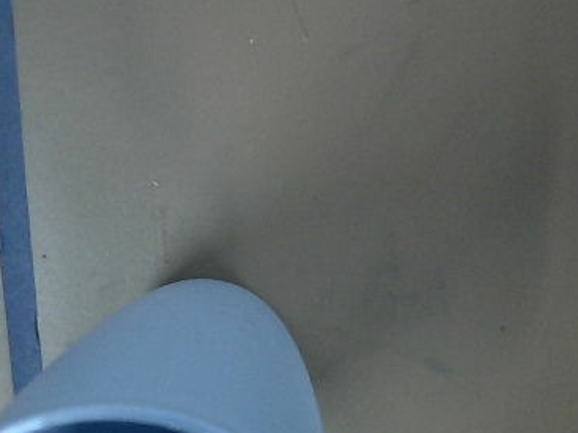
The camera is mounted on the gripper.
what is the distance from camera to the spot at pixel (489, 383) minus the distance to the spot at pixel (289, 416)
A) 26mm B) 45mm C) 78mm

C)

What is the Euclidean distance between the spot at pixel (567, 314) and the spot at pixel (372, 331)?
A) 103mm B) 59mm

B)

Guess how far the spot at pixel (372, 331) is from the lens.
A) 769mm B) 414mm C) 223mm D) 1428mm

C)

